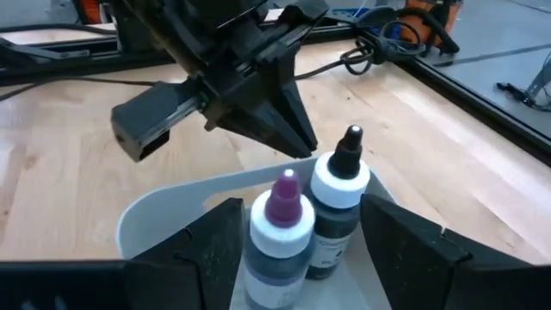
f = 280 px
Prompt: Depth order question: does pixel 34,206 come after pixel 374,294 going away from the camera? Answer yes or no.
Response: Yes

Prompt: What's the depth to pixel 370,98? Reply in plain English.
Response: Close to 36.5 cm.

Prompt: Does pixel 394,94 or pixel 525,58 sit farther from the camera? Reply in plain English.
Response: The farther one is pixel 525,58.

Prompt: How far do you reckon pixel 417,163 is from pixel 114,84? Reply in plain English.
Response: That's roughly 36.8 cm.

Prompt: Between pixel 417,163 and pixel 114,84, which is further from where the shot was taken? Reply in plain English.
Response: pixel 114,84

